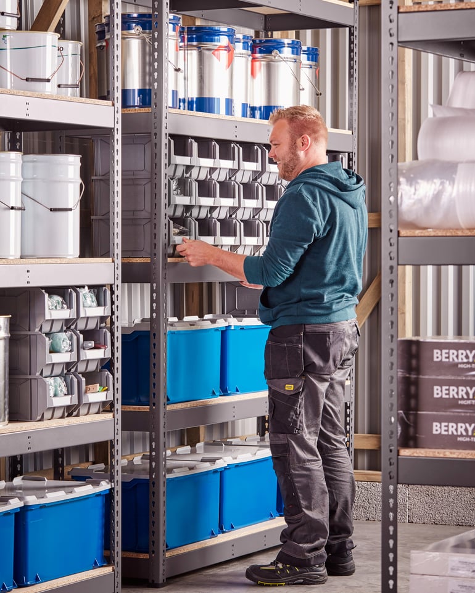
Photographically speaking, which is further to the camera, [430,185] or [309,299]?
[309,299]

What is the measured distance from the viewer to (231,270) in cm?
756

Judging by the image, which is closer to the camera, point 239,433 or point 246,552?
point 246,552

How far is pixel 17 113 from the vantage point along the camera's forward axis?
20.6ft

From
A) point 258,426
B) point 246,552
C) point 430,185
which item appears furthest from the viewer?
point 258,426

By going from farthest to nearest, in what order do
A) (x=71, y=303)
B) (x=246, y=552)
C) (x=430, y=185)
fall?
(x=246, y=552), (x=71, y=303), (x=430, y=185)

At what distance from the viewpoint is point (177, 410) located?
7840 mm

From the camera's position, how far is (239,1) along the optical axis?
8255 mm

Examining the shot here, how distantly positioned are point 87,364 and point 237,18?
3515 mm

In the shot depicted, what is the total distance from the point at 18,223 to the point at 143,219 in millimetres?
1386

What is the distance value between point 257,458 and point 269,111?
2024mm

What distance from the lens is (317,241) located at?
7413mm

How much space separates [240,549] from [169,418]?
1119mm

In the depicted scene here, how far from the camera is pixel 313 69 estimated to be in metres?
9.21

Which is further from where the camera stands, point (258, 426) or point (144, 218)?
point (258, 426)

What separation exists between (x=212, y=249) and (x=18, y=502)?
5.97 ft

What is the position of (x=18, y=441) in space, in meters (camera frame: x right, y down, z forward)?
(-0.93, 0.61, 6.34)

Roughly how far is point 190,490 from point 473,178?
3972mm

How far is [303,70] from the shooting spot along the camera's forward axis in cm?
913

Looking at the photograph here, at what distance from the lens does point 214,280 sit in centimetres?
827

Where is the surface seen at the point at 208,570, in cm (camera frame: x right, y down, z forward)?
(-16, 150, 821)

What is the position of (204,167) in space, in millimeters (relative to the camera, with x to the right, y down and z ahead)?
(-181, -707, 8230)

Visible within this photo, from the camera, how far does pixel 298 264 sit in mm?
7438
